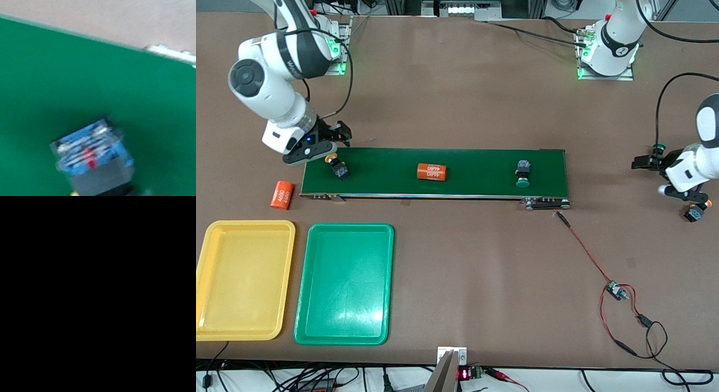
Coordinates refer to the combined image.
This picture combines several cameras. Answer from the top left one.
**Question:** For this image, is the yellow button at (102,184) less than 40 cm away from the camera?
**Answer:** yes

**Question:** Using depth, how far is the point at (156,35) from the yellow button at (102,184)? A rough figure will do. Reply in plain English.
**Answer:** Going straight from the point at (156,35) to the yellow button at (102,184) covers 13 cm.

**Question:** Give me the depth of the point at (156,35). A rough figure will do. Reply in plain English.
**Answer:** The depth of the point at (156,35) is 29 cm.

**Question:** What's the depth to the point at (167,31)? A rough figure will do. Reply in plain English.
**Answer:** The point at (167,31) is at a depth of 29 cm.

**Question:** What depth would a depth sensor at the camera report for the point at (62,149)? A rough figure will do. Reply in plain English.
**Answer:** From the lens, the point at (62,149) is about 21 cm away.

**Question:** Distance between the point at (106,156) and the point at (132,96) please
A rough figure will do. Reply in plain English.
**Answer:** The distance separating the point at (106,156) and the point at (132,96) is roughly 4 cm.

